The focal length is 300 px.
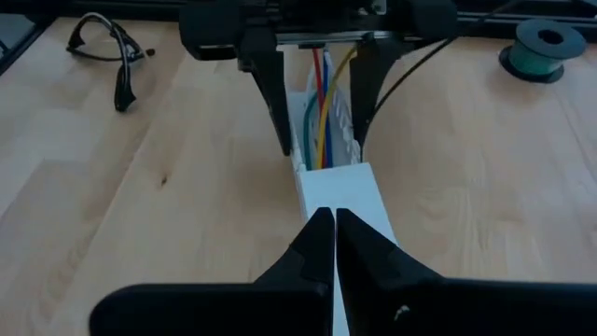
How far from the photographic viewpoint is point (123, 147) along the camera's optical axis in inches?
11.38

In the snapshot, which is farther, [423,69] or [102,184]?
[423,69]

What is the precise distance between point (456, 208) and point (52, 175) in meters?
0.35

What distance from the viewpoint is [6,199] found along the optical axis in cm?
26.1

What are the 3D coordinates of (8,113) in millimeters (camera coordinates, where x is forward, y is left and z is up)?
(318, 308, 59)

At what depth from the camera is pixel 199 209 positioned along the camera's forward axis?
25.3cm

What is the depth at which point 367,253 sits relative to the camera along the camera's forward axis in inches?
2.82

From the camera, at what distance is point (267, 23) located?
20.4 cm

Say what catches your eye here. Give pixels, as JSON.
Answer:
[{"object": "wire spool", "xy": [544, 42]}]

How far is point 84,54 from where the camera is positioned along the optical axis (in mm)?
357

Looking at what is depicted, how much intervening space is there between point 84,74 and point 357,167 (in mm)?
334

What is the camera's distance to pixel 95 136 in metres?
0.30

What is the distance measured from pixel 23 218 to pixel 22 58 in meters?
0.24

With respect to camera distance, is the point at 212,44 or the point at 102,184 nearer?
the point at 212,44

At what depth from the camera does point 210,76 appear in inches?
13.50

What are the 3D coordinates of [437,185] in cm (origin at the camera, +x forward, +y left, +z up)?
(26.0, -11.5, -1.3)

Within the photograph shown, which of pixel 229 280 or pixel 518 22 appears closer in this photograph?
pixel 229 280

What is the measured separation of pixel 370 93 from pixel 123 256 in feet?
0.74
